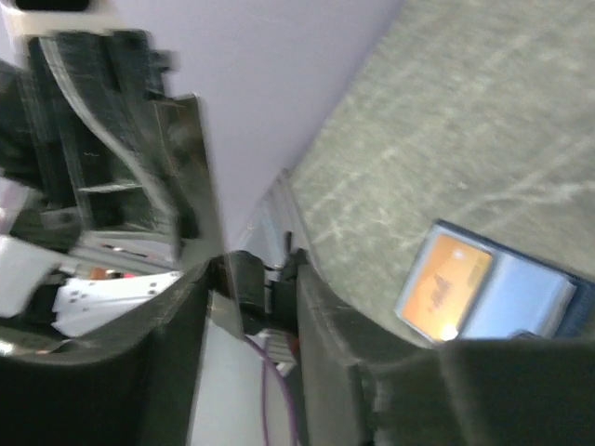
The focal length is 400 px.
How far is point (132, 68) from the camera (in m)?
0.201
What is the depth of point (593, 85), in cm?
30.8
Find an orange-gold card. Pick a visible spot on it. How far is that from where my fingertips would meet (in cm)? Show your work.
Where the fingertips would meet: pixel (252, 271), depth ≈ 14.9 cm
Orange-gold card: pixel (456, 264), depth ≈ 34.6 cm
Forward = object depth - fingertip depth = 34.6 - 14.9 = 19.7 cm
Right of the fingertips ≈ 16.8 cm
Down from the fingertips ≈ 1.9 cm
Total distance = sqrt(forward^2 + right^2 + down^2) = sqrt(19.7^2 + 16.8^2 + 1.9^2) = 26.0 cm
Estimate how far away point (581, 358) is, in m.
0.032
